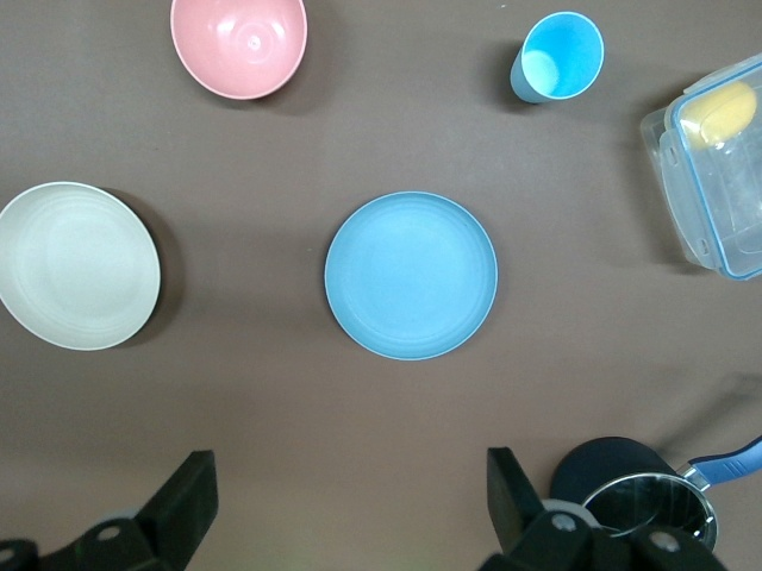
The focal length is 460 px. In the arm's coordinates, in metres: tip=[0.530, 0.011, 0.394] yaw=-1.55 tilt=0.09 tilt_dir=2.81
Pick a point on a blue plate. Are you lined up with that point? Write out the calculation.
Blue plate: at (411, 264)
Going straight down, the gripper lands at: (382, 270)
Gap right in the image ≈ 0.034 m
Gap up in the image ≈ 0.006 m
Image right, in the arm's axes = (cos(yaw), sin(yaw)) = (cos(-1.55), sin(-1.55)) = (0.021, -1.000)
Image up, in the arm's axes = (-sin(yaw), cos(yaw)) = (1.000, 0.021)
Move = gap right * image right + gap up * image up = 0.034 * (0.021, -1.000) + 0.006 * (1.000, 0.021) = (0.007, -0.034) m
New position = tip + move = (0.530, 0.011) + (0.007, -0.034) = (0.537, -0.023) m
Length of the move = sqrt(0.007^2 + (-0.034)^2) = 0.035 m
Lined up (within 0.02 m)? 0.035 >= 0.02, so no
